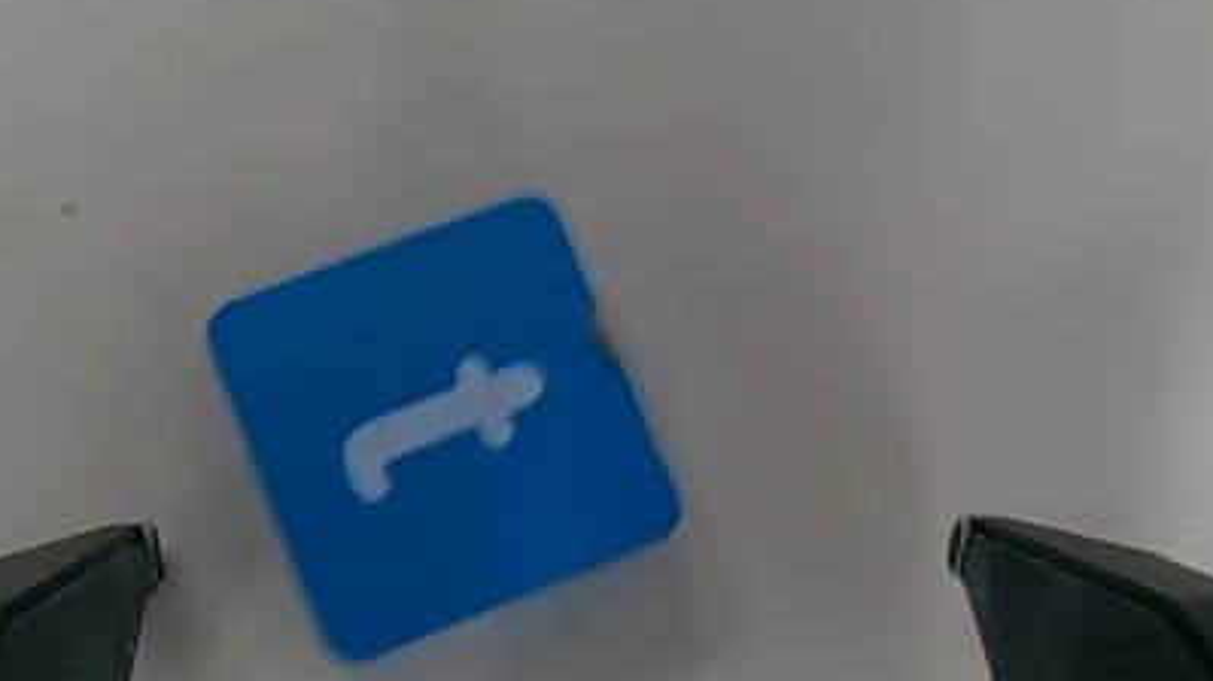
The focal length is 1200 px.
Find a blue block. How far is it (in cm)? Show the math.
Position in the image: (445, 427)
Edges: (372, 251), (514, 597)
Apparent span = sqrt((514 - 372)^2 + (597 - 251)^2) = 374 px
Actual span: about 3.1 cm
Distance from the camera = focal length * actual span / apparent span = 1200 * 3.1 / 374 = 9.9 cm
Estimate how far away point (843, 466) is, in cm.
11.2
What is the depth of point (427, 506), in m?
0.097
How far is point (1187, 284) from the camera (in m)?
0.121
